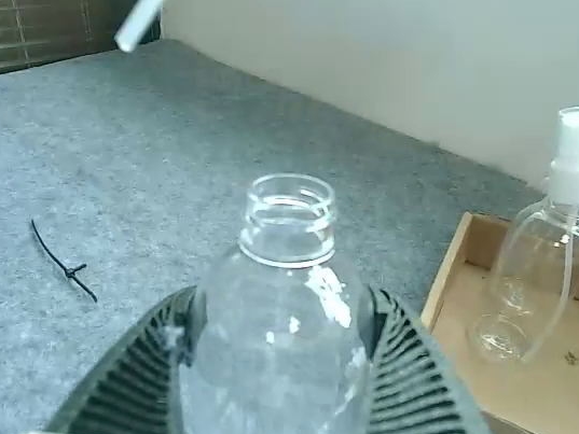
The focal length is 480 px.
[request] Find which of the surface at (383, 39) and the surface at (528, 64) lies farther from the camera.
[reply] the surface at (383, 39)
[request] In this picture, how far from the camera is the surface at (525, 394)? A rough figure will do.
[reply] 262 millimeters
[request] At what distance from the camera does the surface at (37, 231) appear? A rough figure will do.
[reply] 352 millimeters
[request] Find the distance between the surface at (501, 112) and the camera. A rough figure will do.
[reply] 440 millimeters
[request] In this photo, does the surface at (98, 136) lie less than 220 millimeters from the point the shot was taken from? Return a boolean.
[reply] false
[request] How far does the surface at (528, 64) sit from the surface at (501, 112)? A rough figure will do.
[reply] 48 millimeters
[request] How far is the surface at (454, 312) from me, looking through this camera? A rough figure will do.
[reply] 308 millimeters
